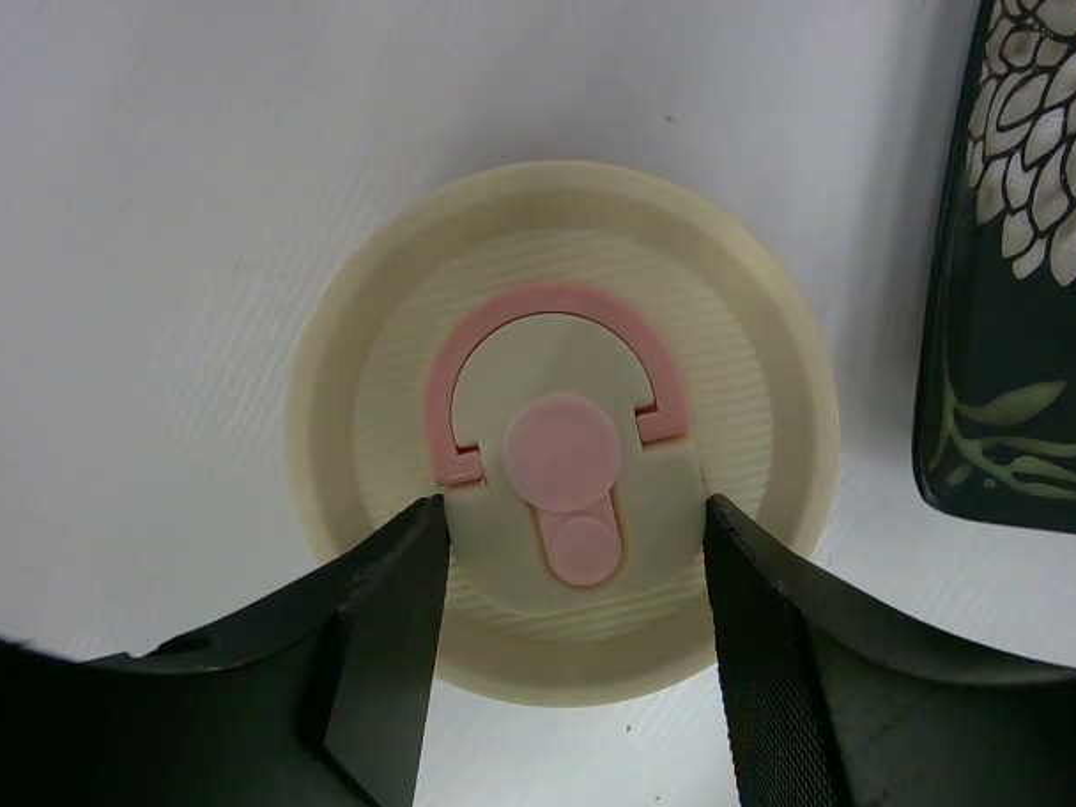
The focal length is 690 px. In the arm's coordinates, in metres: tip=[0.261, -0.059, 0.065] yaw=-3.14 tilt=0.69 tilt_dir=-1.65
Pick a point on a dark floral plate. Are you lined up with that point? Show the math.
Dark floral plate: at (1020, 406)
Going straight down, the gripper lands at: (570, 514)
Offset right in the picture ≈ 0.135 m
Offset up in the picture ≈ 0.013 m
Picture right, in the arm's axes = (cos(yaw), sin(yaw)) = (cos(-3.14), sin(-3.14)) = (-1.000, -0.002)
Picture up, in the arm's axes = (-sin(yaw), cos(yaw)) = (0.002, -1.000)
Move = offset right × picture right + offset up × picture up = 0.135 × (-1.000, -0.002) + 0.013 × (0.002, -1.000) = (-0.135, -0.013) m
Target = tip + move = (0.261, -0.059) + (-0.135, -0.013) = (0.126, -0.072) m
Distance to move = √((-0.135)² + (-0.013)²) = 0.136 m
Lined up (within 0.02 m)? 0.136 ≥ 0.02, so no
